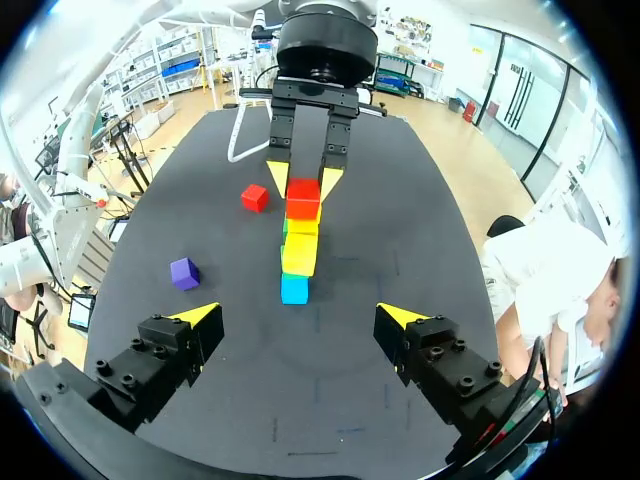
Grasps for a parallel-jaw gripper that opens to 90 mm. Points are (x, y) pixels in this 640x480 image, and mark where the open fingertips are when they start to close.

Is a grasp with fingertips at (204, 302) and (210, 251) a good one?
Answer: No

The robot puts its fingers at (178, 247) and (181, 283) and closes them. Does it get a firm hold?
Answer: No

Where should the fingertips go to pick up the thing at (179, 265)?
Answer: [[183, 256], [190, 301]]

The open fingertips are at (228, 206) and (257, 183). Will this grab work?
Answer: No

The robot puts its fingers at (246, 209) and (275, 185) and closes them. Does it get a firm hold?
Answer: No

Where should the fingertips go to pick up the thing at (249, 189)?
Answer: [[238, 194], [272, 212]]

